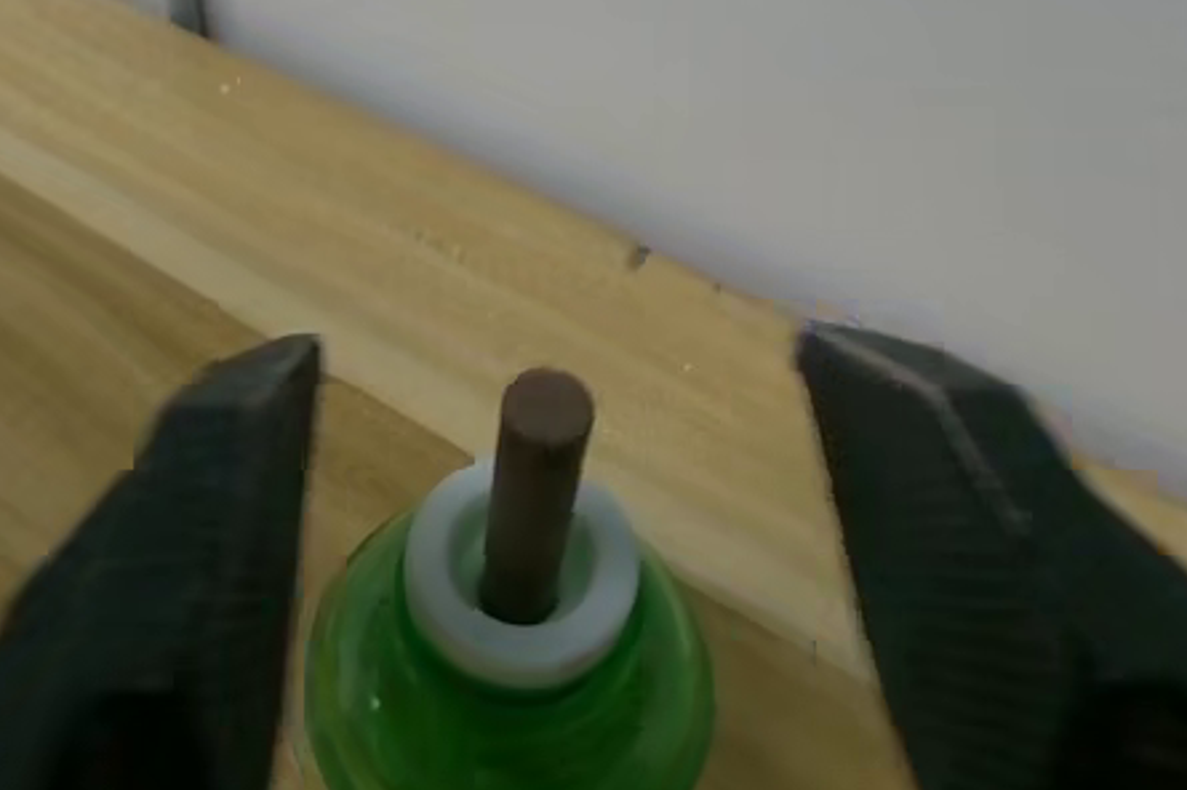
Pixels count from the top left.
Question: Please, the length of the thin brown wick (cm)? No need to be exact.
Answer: 2 centimeters

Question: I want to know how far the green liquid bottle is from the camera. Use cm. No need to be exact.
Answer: 9 centimeters

